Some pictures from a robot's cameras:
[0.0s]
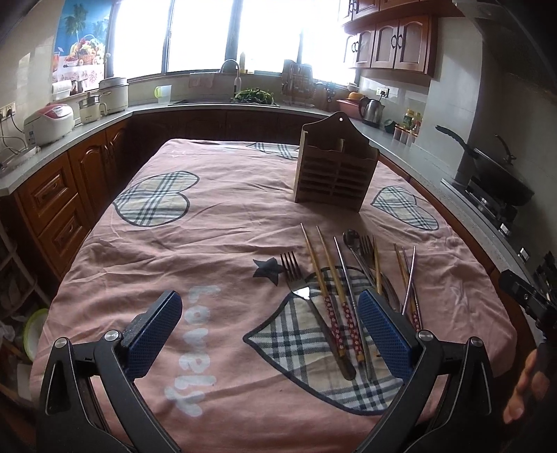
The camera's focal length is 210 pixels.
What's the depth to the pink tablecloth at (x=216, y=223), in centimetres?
Somewhere near 33 centimetres.
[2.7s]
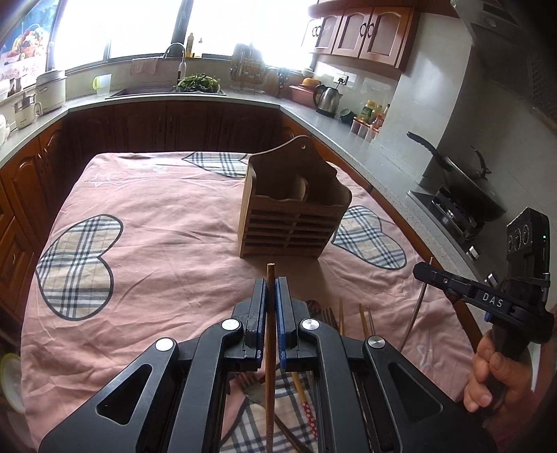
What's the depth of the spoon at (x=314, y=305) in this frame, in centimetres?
It's about 28 centimetres away.
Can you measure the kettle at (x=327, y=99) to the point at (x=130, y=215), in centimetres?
Around 148 centimetres, point to point.
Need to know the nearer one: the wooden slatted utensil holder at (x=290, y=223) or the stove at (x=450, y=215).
It looks like the wooden slatted utensil holder is nearer.
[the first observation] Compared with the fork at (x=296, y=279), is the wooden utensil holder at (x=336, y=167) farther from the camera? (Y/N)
Y
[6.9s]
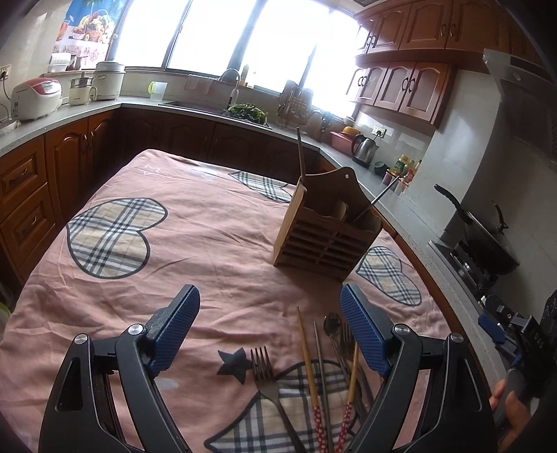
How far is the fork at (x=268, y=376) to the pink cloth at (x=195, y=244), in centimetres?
Around 22 centimetres, point to point.
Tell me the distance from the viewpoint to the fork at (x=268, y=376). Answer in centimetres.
About 20 centimetres.
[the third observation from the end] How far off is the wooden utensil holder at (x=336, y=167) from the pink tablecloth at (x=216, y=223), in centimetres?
Close to 23 centimetres.
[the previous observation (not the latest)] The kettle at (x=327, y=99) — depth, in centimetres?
The kettle at (x=327, y=99) sits about 130 centimetres away.
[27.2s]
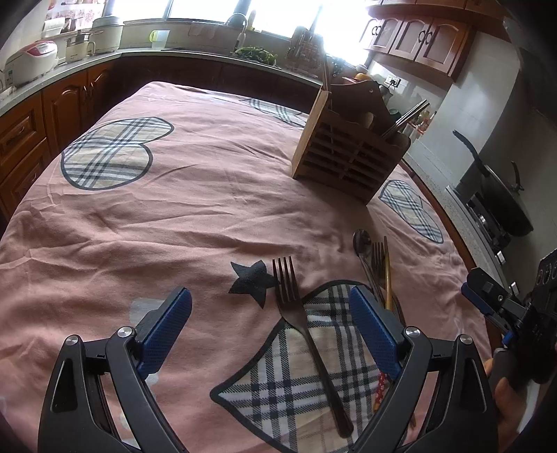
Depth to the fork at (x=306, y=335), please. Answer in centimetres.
The fork at (x=306, y=335) sits about 16 centimetres away.
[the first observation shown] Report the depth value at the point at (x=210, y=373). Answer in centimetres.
16 centimetres from the camera.
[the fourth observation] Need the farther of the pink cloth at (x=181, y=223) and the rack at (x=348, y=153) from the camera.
It's the rack.
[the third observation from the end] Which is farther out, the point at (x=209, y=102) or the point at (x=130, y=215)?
the point at (x=209, y=102)
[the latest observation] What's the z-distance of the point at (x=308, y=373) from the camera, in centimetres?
About 14 centimetres.
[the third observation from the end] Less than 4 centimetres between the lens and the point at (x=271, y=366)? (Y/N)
N
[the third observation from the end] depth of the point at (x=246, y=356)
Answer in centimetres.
It's about 6 centimetres away.
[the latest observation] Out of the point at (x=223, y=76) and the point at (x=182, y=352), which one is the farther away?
The point at (x=223, y=76) is further away.
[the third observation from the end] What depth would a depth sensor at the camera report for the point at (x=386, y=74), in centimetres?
It's roughly 91 centimetres from the lens.
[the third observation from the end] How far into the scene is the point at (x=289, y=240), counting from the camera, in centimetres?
33 centimetres from the camera.
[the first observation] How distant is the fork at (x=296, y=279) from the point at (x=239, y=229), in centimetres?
Just about 12 centimetres.
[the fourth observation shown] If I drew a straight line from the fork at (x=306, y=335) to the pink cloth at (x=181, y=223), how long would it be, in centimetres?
It comes to 15 centimetres.
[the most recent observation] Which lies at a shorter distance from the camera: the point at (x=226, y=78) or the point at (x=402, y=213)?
That would be the point at (x=402, y=213).
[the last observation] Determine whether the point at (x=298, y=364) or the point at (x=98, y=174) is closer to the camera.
The point at (x=298, y=364) is closest.
